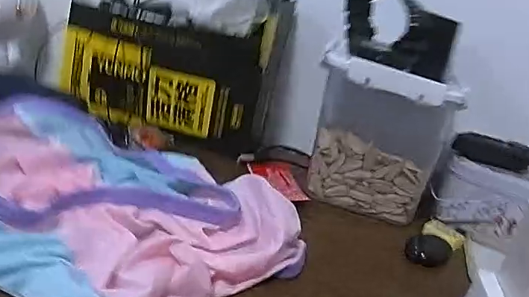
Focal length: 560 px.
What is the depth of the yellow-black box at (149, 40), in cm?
45.9
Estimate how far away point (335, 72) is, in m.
0.364
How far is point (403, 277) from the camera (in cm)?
33.3
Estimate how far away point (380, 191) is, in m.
0.379
